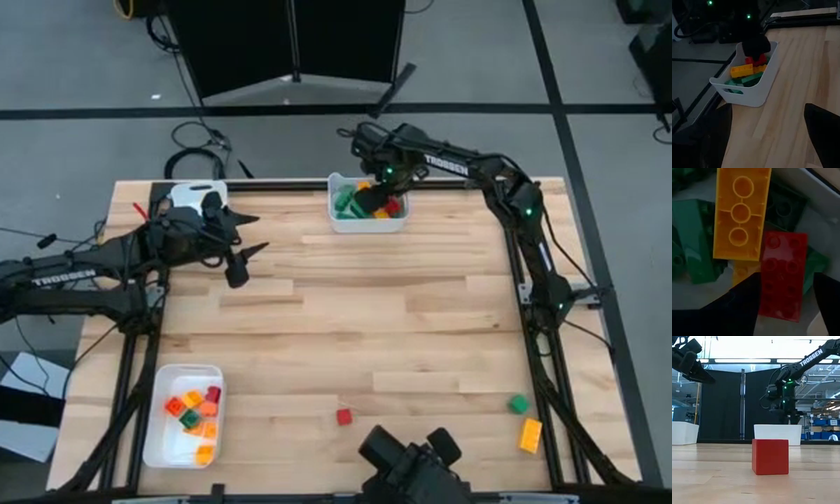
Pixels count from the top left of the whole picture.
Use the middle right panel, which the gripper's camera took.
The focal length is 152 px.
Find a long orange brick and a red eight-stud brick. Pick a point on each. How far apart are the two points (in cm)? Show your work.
Long orange brick: pixel (740, 210), depth: about 9.8 cm
Red eight-stud brick: pixel (782, 252), depth: about 10.8 cm
Gap in the image plane: about 3.9 cm
Depth gap = 10.8 - 9.8 = 1.0 cm
Distance = sqrt(gap in the image plane^2 + depth gap^2) = sqrt(3.9^2 + 1.0^2) = 4.0 cm
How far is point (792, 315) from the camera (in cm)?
10.9
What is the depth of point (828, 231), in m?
0.130
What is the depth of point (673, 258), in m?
0.123
